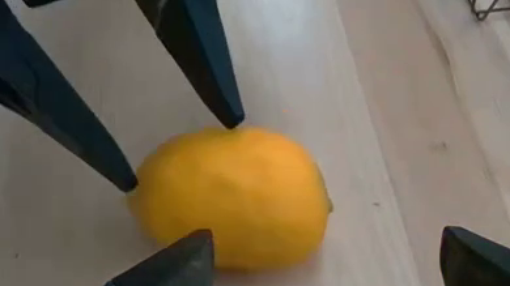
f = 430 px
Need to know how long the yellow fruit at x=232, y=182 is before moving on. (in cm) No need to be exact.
close to 8 cm
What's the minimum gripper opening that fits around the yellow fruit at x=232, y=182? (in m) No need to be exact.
About 0.05 m.
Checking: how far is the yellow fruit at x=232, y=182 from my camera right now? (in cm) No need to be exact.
Somewhere near 15 cm.
